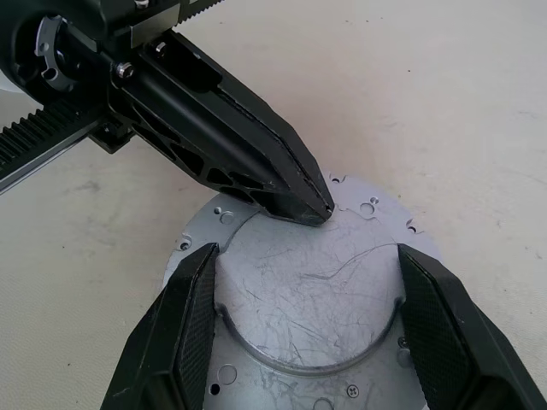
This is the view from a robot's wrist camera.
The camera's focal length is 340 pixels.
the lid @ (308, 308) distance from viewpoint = 0.092 meters.
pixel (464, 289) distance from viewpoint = 0.079 meters.
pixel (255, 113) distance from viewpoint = 0.093 meters.
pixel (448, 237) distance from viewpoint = 0.134 meters.
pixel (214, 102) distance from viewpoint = 0.089 meters.
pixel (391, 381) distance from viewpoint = 0.084 meters.
